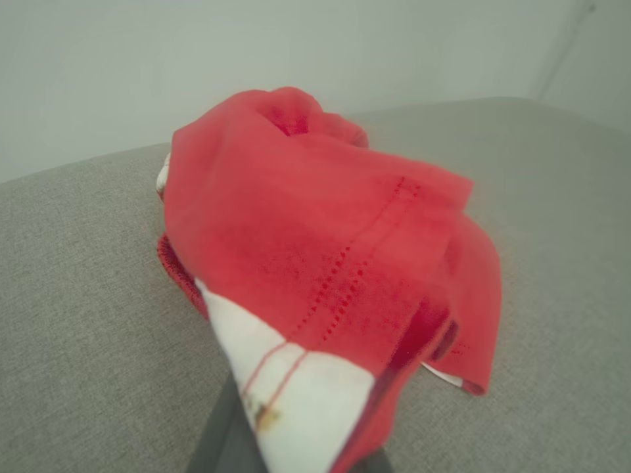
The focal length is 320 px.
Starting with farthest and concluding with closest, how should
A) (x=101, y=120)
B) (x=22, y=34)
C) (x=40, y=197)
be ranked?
1. (x=101, y=120)
2. (x=22, y=34)
3. (x=40, y=197)

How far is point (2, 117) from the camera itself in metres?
0.32

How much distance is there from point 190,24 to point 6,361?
15.08 inches

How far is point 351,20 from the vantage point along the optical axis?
0.47m

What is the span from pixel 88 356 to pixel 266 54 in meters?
0.43

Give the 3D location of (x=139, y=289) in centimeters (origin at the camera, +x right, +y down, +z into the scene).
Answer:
(-8.5, 2.5, 14.9)

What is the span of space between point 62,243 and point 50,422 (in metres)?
0.10

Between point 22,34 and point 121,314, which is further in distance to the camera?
point 22,34

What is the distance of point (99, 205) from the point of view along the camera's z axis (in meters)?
0.19

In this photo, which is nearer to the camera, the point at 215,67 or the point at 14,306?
the point at 14,306

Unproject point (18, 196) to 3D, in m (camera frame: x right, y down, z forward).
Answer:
(-0.194, -0.027, 0.196)

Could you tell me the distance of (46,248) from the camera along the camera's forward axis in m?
0.16

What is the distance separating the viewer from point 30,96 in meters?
0.32

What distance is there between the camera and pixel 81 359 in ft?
0.39

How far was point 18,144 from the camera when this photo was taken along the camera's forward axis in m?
0.34

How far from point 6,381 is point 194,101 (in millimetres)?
384

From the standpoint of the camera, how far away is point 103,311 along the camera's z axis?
13.5cm

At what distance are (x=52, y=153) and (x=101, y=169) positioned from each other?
0.705 feet

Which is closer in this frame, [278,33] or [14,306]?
[14,306]

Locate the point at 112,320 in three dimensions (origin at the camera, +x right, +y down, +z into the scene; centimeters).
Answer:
(-8.9, 3.7, 13.3)

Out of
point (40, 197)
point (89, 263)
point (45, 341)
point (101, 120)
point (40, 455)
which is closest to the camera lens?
point (40, 455)

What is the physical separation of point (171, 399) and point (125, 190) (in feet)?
0.47

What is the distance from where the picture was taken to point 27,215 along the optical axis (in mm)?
180
